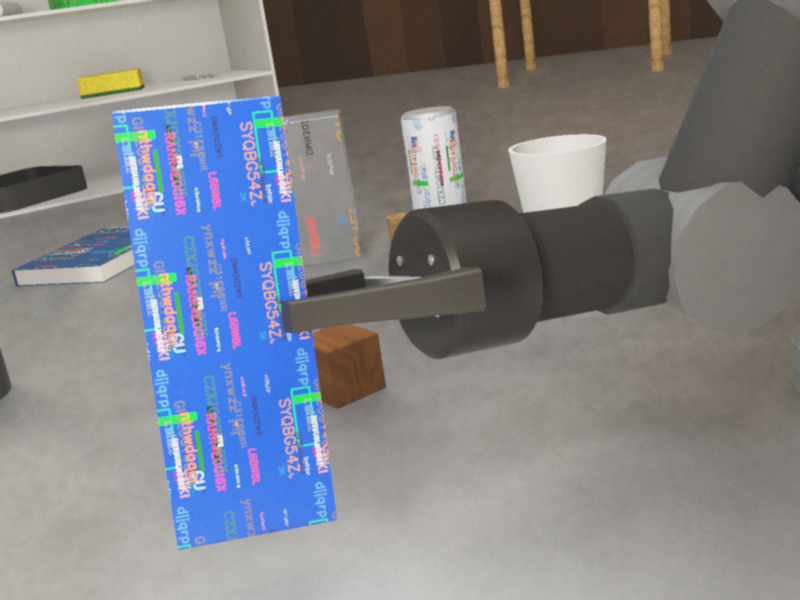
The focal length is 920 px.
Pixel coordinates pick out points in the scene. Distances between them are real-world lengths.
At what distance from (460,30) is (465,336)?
279.6cm

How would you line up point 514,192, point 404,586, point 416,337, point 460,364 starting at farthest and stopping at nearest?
point 514,192, point 460,364, point 416,337, point 404,586

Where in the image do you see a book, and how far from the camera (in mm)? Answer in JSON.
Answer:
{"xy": [81, 260], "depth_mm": 1058}

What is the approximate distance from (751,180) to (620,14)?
102.72 inches

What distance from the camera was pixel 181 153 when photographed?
373mm

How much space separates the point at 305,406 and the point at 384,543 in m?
0.11

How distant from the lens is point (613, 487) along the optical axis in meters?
0.48

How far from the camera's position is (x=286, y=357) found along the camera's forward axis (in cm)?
38.7

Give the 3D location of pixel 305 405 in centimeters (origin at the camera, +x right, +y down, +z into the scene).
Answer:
(-4.0, 4.5, 39.0)

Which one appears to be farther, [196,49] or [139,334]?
[196,49]

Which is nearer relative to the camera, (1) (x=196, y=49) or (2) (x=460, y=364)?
(2) (x=460, y=364)

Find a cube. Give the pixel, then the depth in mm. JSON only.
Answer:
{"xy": [348, 364], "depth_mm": 617}

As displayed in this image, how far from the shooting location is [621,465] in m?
0.50

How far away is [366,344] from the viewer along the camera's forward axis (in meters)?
0.62

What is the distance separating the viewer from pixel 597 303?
1.597 ft

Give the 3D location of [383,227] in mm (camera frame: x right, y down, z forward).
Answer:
(-20, -86, 1090)

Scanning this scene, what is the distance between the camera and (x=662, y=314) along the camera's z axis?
2.296 feet

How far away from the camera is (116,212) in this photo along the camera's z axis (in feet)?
4.68

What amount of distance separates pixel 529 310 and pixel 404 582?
0.14 meters
